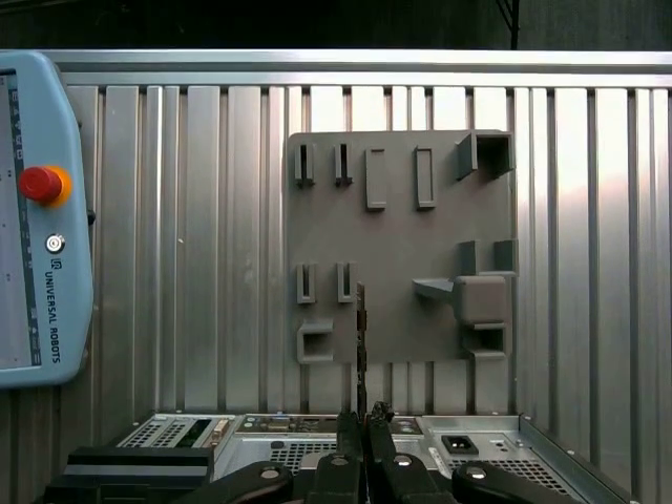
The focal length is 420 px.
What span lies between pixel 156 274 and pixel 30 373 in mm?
132

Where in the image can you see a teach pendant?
[33, 210]

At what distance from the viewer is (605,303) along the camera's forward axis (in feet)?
1.298

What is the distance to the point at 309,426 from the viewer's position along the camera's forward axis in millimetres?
355

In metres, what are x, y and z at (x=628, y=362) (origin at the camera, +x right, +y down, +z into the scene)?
(0.282, 0.101, 0.394)

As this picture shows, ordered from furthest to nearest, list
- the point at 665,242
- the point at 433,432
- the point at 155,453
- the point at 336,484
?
the point at 665,242 > the point at 433,432 > the point at 155,453 > the point at 336,484

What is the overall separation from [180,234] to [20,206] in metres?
0.135

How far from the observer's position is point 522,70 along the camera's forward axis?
1.320 feet

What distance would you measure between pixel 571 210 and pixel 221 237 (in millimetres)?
338

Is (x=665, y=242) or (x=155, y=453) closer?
(x=155, y=453)

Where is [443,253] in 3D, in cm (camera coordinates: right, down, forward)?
(10.2, -0.4, 39.0)

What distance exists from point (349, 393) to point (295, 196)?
7.56 inches

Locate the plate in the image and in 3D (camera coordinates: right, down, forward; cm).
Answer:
(399, 210), at (6.1, -4.4, 39.1)

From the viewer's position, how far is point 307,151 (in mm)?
371

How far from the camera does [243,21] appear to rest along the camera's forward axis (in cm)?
123.6

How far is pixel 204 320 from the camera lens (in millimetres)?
395

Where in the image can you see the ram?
[360,340]

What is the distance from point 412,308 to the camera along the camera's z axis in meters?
0.390

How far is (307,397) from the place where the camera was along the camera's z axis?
39.5 centimetres
